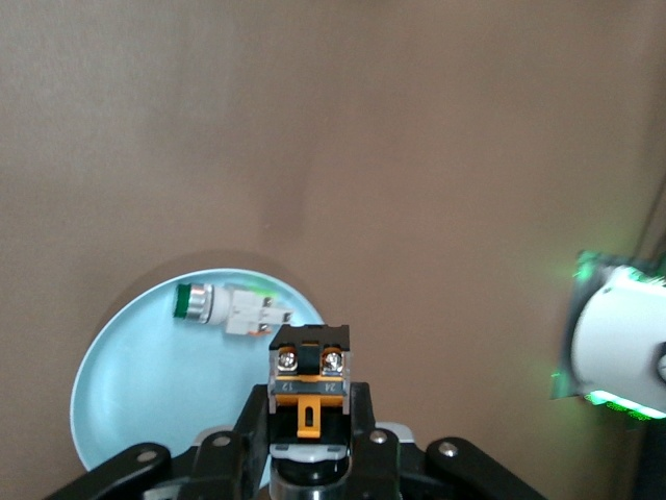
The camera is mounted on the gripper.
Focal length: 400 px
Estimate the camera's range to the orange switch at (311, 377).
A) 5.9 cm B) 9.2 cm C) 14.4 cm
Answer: C) 14.4 cm
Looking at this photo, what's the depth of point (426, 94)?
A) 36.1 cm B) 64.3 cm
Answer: A) 36.1 cm
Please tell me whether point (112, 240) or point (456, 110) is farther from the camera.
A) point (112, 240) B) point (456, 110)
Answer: B) point (456, 110)
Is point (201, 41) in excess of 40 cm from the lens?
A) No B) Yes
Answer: A) No
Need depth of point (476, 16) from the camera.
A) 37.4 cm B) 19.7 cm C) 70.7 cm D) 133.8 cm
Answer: A) 37.4 cm
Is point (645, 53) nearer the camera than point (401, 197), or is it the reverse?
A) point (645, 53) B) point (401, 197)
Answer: B) point (401, 197)
